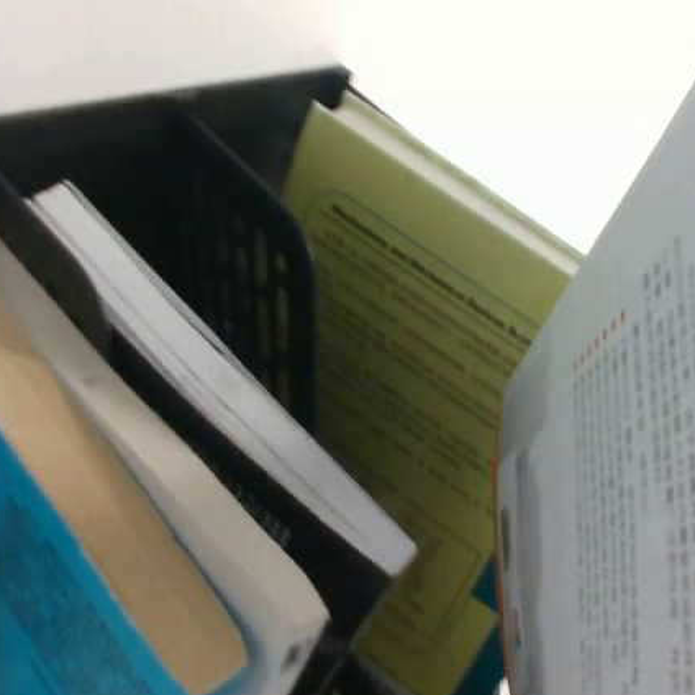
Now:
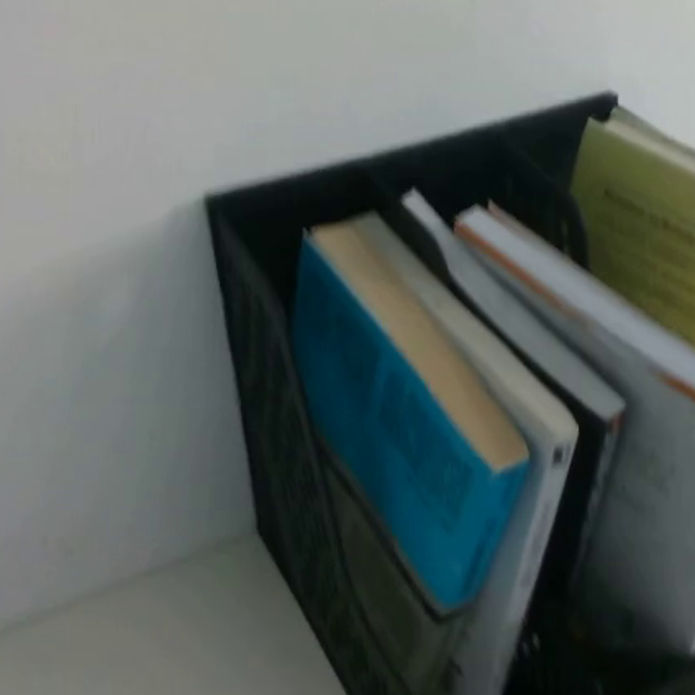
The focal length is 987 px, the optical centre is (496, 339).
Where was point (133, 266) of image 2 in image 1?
out of view
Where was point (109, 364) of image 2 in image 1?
out of view
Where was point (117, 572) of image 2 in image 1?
out of view
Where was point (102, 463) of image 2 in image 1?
out of view
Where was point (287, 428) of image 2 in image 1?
out of view
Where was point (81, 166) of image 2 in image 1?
out of view
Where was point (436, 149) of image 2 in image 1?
[87, 124]
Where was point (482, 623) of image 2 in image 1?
out of view
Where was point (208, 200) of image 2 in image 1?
out of view
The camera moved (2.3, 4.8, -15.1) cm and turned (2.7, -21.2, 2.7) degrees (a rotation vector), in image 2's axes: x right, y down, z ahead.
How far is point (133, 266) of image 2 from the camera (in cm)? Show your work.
In image 1: out of view, so can't triangulate
Estimated depth ~ 49.9 cm
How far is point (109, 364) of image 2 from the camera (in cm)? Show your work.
In image 1: out of view, so can't triangulate
Estimated depth ~ 53.1 cm
